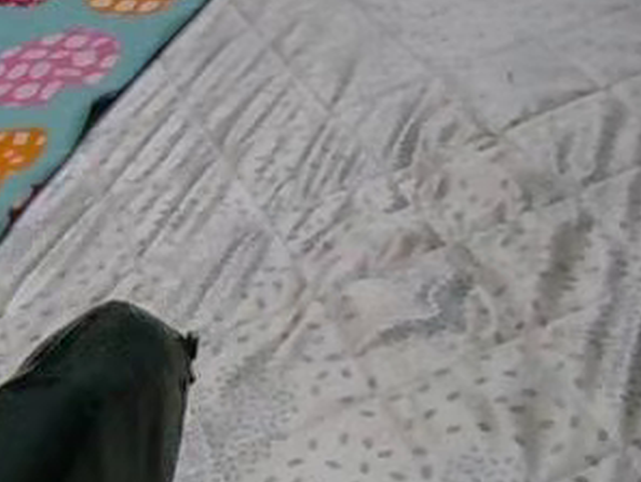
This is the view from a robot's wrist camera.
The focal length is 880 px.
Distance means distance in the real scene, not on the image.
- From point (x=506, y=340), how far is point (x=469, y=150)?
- Point (x=469, y=150) lies at a distance from point (x=506, y=340) of about 19.4cm.
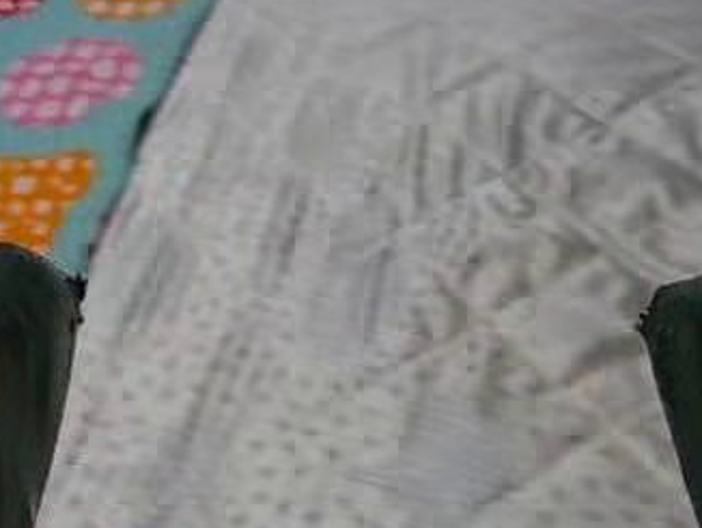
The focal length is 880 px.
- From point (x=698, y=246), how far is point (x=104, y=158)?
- Point (x=104, y=158) lies at a distance from point (x=698, y=246) of about 42.7cm.
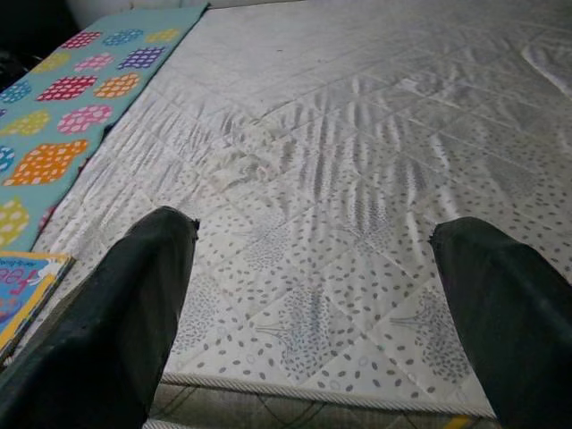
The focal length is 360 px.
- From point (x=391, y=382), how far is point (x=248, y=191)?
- Point (x=248, y=191) lies at a distance from point (x=391, y=382) of about 36.7cm.
